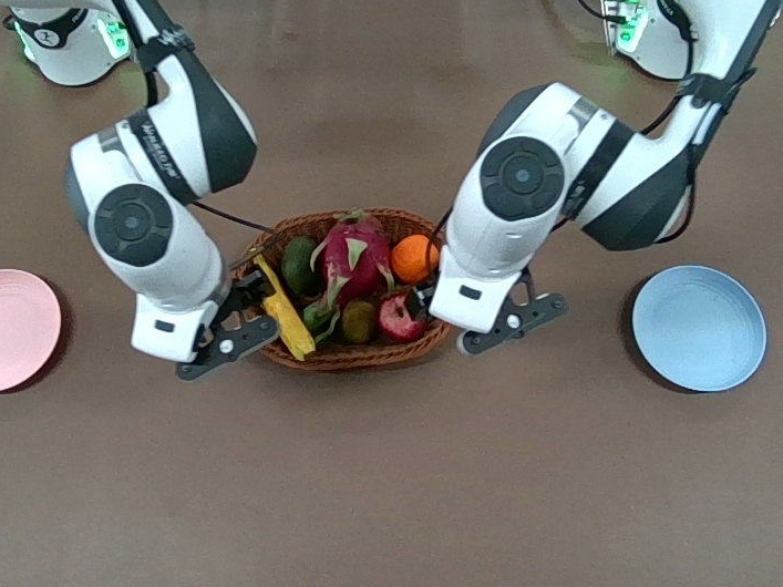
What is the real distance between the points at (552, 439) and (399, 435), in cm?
22.2
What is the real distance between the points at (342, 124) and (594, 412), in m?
0.622
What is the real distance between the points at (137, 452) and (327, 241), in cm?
41.4
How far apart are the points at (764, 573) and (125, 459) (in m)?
0.906
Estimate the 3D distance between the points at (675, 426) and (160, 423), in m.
0.757
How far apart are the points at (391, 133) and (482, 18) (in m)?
0.296
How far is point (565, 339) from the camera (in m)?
1.112
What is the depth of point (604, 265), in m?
1.156
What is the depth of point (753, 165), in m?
1.219
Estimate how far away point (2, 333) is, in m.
1.125
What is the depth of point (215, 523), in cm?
102.9
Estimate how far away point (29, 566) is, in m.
1.013
